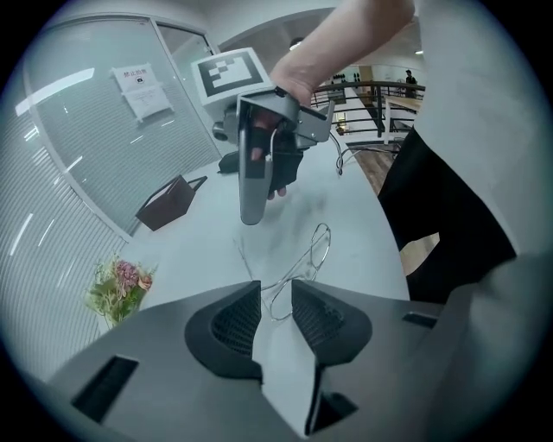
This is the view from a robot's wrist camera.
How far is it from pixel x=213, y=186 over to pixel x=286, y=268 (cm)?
41.6 cm.
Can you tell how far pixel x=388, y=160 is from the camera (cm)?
134.5 cm.
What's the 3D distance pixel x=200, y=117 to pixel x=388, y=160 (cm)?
229.9 cm.
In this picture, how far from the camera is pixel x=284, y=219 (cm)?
22.9 cm.
